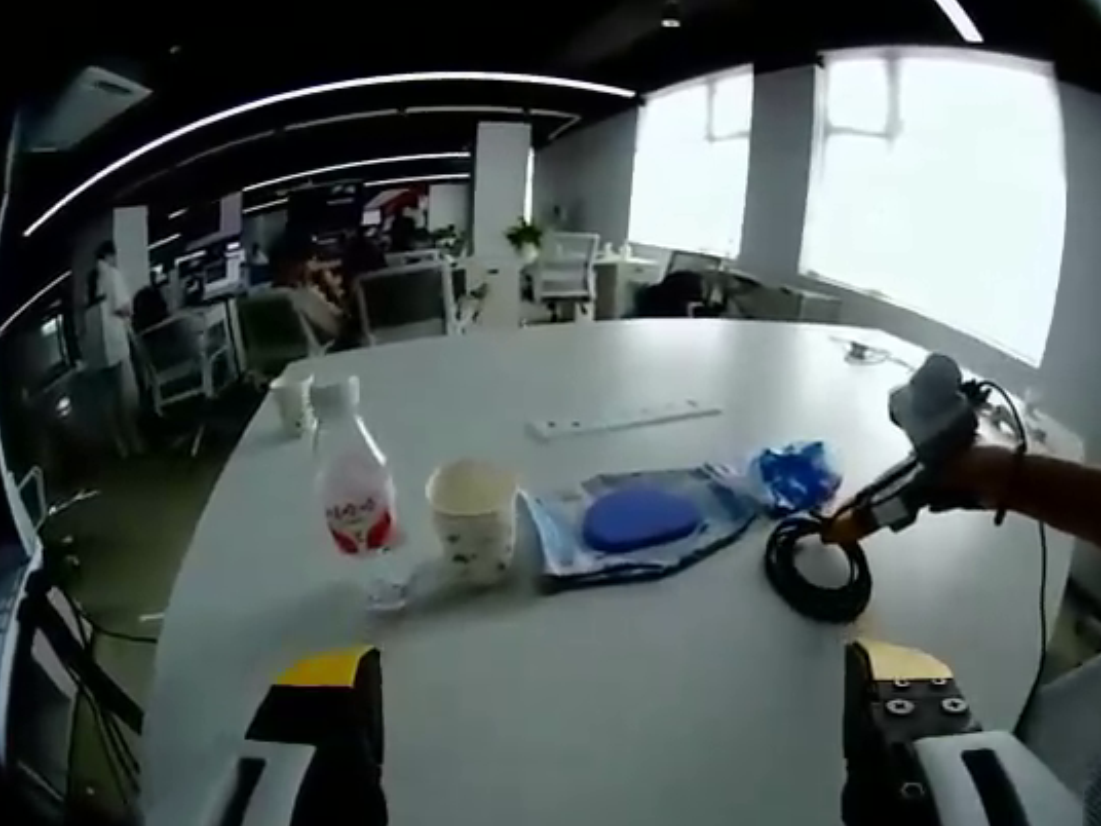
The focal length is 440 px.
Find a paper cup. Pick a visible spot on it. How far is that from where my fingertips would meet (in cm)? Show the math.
Where the fingertips would meet: pixel (591, 635), depth: about 12.4 cm
Paper cup: pixel (471, 494), depth: about 32.8 cm
Ahead = object depth - fingertip depth = 32.8 - 12.4 = 20.4 cm
Right of the fingertips: about -9.7 cm
Down from the fingertips: about -3.0 cm
Total distance = sqrt(ahead^2 + right^2 + down^2) = sqrt(20.4^2 + (-9.7)^2 + (-3.0)^2) = 22.8 cm
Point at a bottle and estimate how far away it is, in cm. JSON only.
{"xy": [358, 494], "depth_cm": 23.6}
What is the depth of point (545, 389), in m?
0.68
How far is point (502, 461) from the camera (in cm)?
48.5
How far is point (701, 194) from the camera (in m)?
3.14
